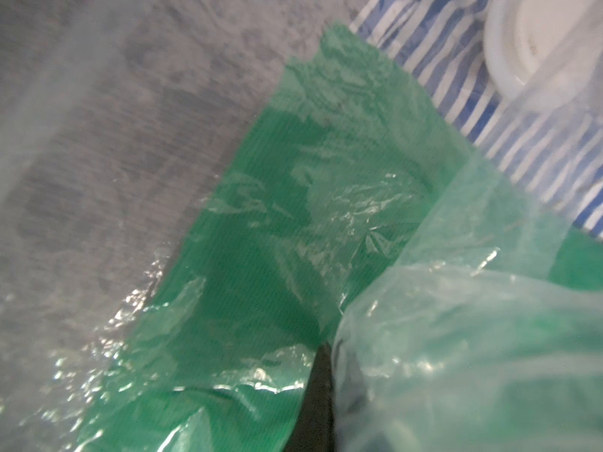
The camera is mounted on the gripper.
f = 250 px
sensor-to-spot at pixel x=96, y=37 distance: 9 centimetres
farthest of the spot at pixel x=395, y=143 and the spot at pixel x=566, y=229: the spot at pixel x=566, y=229
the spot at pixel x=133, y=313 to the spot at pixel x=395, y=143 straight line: 12 centimetres
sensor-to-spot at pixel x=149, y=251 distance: 10 centimetres
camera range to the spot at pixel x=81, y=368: 11 centimetres
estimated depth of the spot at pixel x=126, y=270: 10 centimetres
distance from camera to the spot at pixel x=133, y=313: 11 centimetres
